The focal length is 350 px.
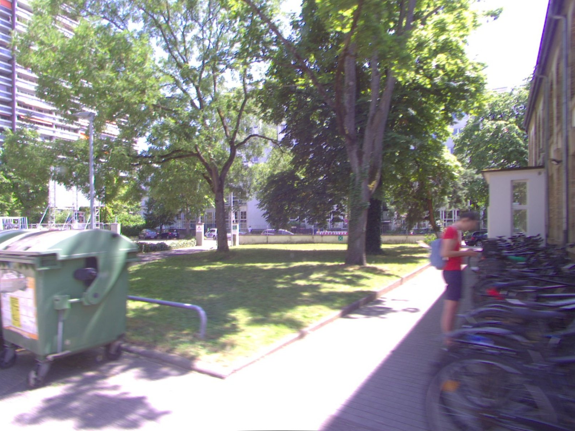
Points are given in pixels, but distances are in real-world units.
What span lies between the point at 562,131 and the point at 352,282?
9.07 metres

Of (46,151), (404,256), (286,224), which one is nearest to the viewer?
(46,151)

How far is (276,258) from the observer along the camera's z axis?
48.9 feet

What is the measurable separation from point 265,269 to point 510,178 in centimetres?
1130

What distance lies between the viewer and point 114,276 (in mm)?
3690

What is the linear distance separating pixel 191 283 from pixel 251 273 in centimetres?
214

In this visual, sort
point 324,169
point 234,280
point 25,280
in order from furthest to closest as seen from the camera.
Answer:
point 324,169 → point 234,280 → point 25,280

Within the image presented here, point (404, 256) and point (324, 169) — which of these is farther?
point (324, 169)

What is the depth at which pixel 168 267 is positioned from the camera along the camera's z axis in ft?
39.4

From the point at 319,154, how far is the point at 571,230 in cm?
1161

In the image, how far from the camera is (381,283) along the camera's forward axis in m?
8.63

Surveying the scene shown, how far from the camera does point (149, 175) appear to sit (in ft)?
58.4

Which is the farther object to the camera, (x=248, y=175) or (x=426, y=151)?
(x=248, y=175)

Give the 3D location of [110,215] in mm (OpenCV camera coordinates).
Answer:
(-29515, 28, 58245)

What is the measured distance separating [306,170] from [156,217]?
1588 inches

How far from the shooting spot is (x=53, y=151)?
1282 cm

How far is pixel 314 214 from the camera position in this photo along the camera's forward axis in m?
17.8

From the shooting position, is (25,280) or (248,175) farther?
(248,175)

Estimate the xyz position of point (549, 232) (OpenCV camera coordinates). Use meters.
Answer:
(10.26, 0.66, 14.00)

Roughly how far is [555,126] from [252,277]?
11739 mm

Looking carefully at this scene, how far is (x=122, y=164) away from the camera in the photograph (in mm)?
13395

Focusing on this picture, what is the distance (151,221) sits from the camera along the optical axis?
55.2 m

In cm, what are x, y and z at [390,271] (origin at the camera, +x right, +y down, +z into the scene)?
(305, 161, 1052)
